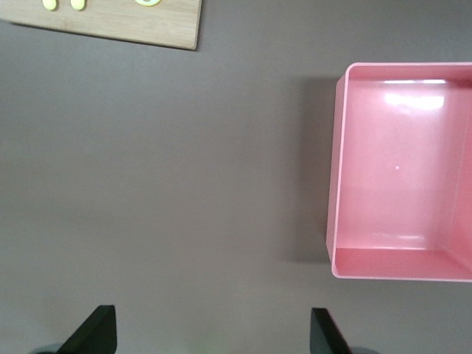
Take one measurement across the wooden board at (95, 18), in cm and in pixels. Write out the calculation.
Physical size: about 33.7 cm
Opposite edges: (1, 18), (198, 18)
Size in the image = 198 - 1 = 197 px
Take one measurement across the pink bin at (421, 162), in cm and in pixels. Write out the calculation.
Physical size: about 32.2 cm
Opposite edges: (415, 279), (422, 63)
Size in the image = sqrt((422 - 415)^2 + (279 - 63)^2) = 216 px
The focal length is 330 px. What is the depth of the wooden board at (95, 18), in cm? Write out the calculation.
Distance = focal length * physical size / size in the image = 330 * 33.7 / 197 = 56.5 cm
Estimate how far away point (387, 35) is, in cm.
52.8
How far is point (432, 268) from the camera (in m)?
0.54
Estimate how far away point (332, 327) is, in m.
0.13
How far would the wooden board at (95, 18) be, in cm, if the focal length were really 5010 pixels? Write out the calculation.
Distance = focal length * physical size / size in the image = 5010 * 33.7 / 197 = 857.0 cm
